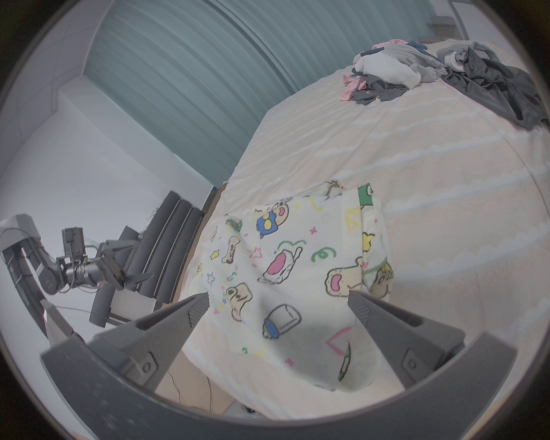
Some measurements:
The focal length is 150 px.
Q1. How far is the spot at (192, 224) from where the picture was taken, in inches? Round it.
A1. Approx. 67 inches.

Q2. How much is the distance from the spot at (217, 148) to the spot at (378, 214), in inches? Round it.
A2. Approx. 75 inches.

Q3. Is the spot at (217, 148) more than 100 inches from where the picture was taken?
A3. No.

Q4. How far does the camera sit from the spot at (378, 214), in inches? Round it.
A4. Approx. 5 inches.

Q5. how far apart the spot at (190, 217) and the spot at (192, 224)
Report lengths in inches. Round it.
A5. Approx. 3 inches.

